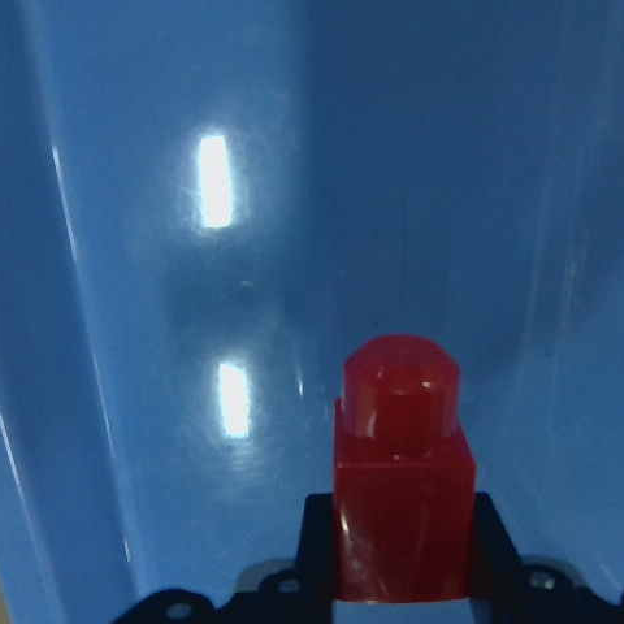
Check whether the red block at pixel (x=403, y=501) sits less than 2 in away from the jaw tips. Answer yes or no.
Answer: Yes.
